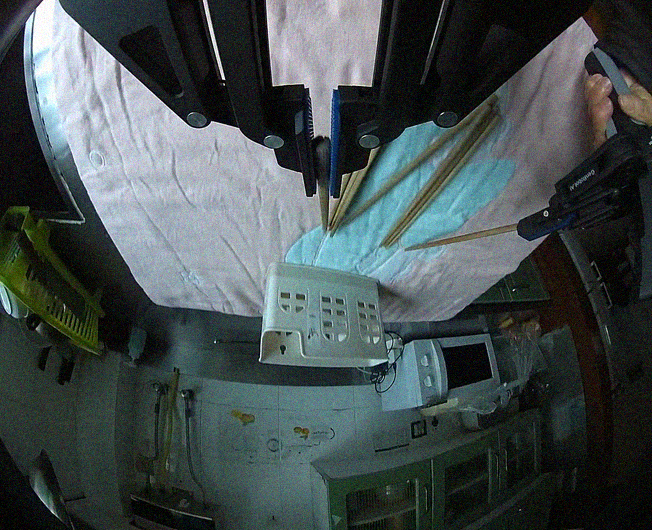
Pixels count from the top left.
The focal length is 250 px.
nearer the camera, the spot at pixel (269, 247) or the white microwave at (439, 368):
the spot at pixel (269, 247)
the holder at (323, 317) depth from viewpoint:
35.3 cm
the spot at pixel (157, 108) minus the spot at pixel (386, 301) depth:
-34.7 cm
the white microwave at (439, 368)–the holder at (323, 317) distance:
62.9 cm
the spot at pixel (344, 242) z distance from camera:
34.7 cm
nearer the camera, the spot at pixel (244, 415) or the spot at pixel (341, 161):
the spot at pixel (341, 161)
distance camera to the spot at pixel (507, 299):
78.1 cm
